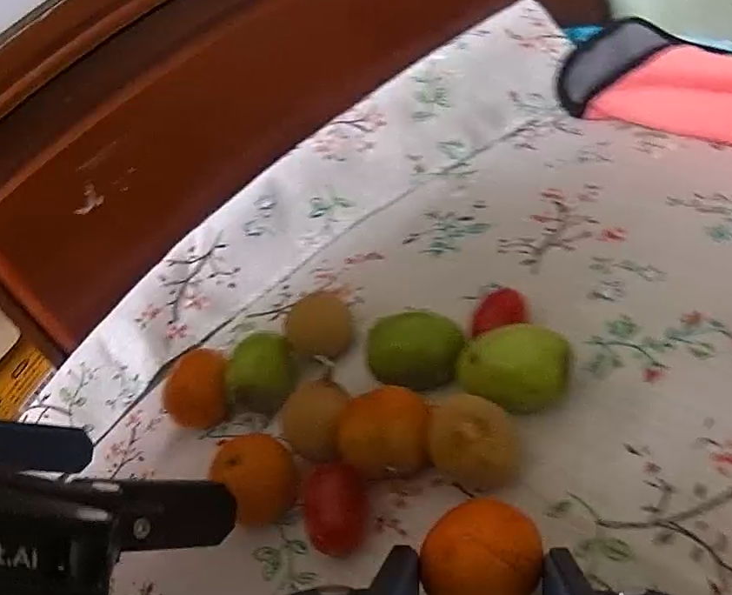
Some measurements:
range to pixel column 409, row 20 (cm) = 37.5
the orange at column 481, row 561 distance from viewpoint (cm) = 12.5
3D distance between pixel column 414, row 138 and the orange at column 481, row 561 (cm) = 27.2
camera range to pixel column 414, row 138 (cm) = 35.6
